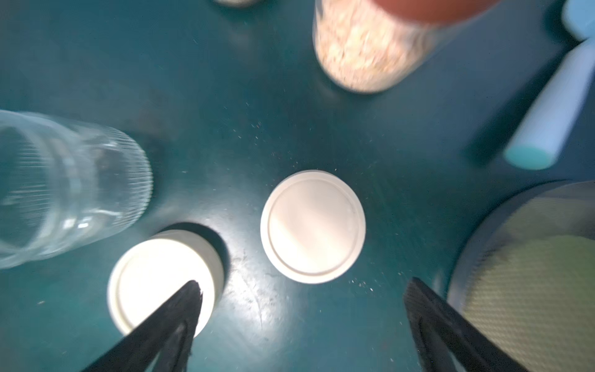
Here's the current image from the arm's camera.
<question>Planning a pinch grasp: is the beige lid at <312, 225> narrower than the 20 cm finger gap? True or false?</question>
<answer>True.</answer>
